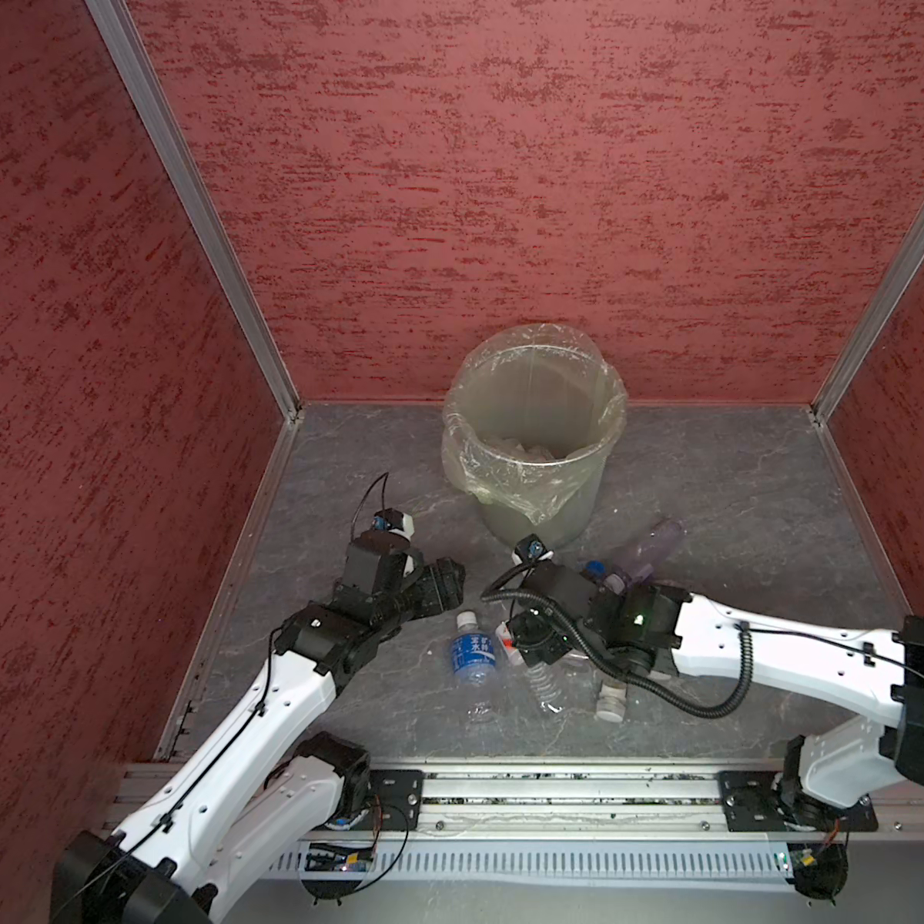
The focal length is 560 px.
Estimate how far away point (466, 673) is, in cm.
84.9
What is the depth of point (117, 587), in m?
0.762
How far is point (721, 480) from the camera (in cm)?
111.8
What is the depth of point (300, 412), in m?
1.259
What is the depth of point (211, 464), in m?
0.998
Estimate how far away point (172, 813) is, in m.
0.423
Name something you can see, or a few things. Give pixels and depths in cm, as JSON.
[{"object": "white perforated vent strip", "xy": [279, 864], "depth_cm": 56.2}, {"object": "clear plastic bin liner", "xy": [530, 407], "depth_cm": 102.4}]
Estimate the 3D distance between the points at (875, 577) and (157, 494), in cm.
118.8
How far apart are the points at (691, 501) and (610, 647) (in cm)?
58.7
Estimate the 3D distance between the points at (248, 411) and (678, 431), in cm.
88.7
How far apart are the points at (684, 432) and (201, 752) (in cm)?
99.2
